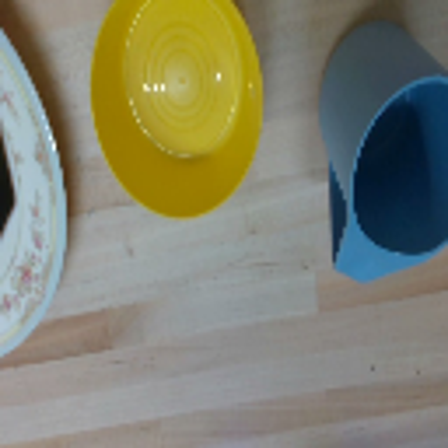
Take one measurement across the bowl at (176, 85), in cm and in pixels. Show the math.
True span ≈ 12.4 cm
Edge pixels: (92, 108), (260, 108)
Span in pixels = 260 − 92 = 168 px
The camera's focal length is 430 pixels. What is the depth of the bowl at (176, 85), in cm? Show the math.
Distance = focal length × true span ÷ span in pixels = 430 × 12.4 ÷ 168 = 31.7 cm
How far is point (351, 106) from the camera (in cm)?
27.2
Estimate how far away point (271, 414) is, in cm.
44.8
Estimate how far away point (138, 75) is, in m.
0.34
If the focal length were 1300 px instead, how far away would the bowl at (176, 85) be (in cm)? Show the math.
Distance = focal length × true span ÷ span in pixels = 1300 × 12.4 ÷ 168 = 96.0 cm
